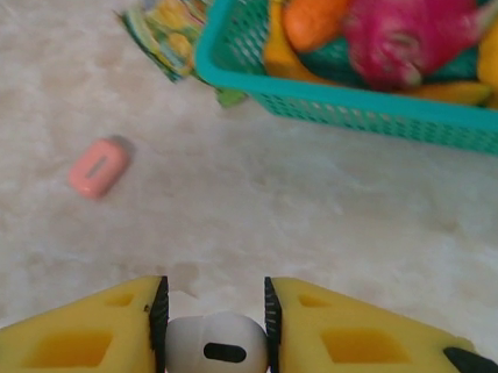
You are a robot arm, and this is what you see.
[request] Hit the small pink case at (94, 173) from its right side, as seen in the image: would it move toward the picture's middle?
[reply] no
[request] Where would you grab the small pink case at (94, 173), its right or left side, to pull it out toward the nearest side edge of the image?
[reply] left
